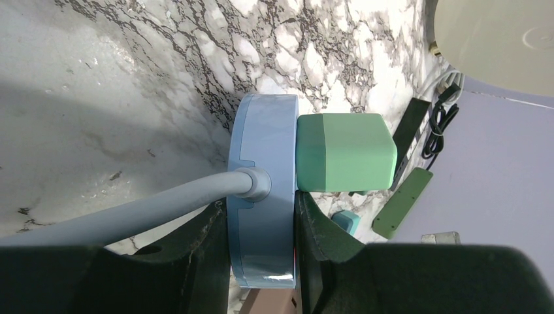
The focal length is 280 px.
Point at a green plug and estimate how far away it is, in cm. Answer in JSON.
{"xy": [345, 143], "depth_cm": 12.8}
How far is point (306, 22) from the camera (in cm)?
20.1
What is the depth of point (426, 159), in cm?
78.1
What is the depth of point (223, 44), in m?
0.156
